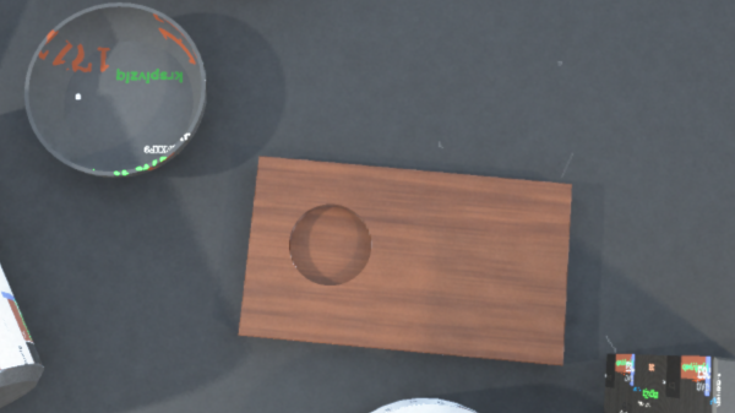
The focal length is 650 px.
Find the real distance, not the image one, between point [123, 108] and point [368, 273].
13 cm.
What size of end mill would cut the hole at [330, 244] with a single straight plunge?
3 cm.
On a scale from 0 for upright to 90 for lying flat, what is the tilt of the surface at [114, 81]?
90°.
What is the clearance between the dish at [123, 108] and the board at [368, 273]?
3 cm.
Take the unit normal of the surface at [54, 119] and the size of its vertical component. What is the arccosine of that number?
54°.
